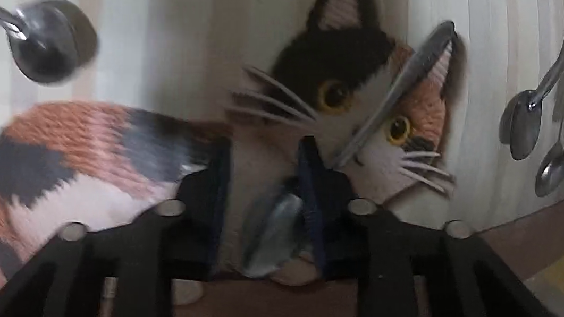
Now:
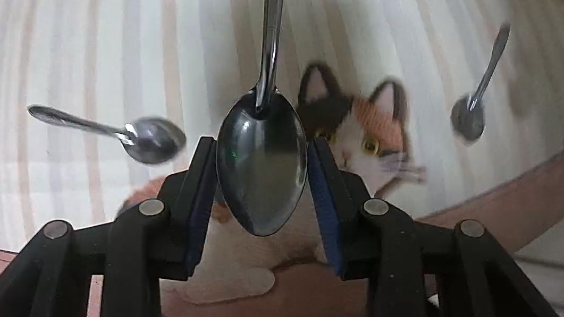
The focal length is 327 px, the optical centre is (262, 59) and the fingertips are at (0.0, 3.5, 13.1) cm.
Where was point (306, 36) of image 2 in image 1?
out of view
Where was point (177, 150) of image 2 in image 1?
[77, 64]
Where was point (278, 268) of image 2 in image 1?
[212, 279]
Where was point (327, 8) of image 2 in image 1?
out of view
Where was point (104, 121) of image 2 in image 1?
out of view
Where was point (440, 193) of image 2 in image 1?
[462, 214]
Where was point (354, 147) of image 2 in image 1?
[374, 126]
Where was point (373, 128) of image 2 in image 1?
[409, 103]
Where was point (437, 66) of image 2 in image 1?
[507, 32]
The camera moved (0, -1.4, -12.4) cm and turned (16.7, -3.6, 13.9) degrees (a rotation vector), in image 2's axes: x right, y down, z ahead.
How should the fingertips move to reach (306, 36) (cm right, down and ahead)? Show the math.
Same point in image 1: out of view, so can't triangulate
Depth ≈ 29.7 cm
Right of the camera = (x - centre x) * depth / focal length = (306 - 262) * 29.7 / 327 = 4.0 cm
Down from the camera = (y - centre y) * depth / focal length = (36 - 59) * 29.7 / 327 = -2.1 cm
Offset = (right, down, depth) - fingertips = (4.0, -2.1, 29.7) - (0.0, 3.5, 13.1) = (4.0, -5.6, 16.6) cm
Would closing now pinch that exact spot? no
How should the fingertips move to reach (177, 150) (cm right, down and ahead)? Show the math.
Same point in image 1: (77, 64)
Lens distortion: too large to triangulate
Depth ≈ 26.2 cm
Right of the camera ≈ -7.2 cm
Down from the camera ≈ 7.7 cm
Offset = (right, down, depth) - fingertips = (-7.2, 7.7, 26.2) - (0.0, 3.5, 13.1) = (-7.2, 4.2, 13.1) cm
Would closing now pinch that exact spot? no
